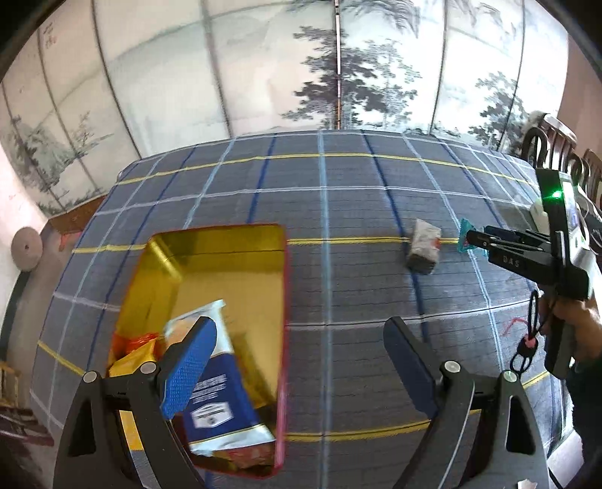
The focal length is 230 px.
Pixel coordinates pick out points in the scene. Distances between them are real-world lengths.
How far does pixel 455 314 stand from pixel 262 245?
23.7cm

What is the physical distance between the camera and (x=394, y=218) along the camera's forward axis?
0.303 m

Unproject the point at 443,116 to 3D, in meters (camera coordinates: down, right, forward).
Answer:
(-0.688, 0.709, 0.830)

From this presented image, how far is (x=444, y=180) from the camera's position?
359 mm

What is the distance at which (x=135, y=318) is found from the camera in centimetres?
20.5

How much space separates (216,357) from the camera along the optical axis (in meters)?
0.151

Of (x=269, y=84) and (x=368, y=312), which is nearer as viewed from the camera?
(x=368, y=312)

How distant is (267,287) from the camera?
25.2 centimetres

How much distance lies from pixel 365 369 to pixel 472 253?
0.220 m

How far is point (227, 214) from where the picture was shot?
1.084 ft

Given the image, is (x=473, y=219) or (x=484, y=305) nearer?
(x=484, y=305)

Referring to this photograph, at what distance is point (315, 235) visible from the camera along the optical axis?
293 millimetres

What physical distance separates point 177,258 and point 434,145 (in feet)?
1.931

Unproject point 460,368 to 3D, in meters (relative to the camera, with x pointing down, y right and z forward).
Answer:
(0.041, 0.059, 0.062)

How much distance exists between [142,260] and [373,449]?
0.310 meters

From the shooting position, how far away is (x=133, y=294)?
0.679ft

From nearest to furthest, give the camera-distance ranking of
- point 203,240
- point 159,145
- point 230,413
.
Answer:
point 230,413 → point 203,240 → point 159,145
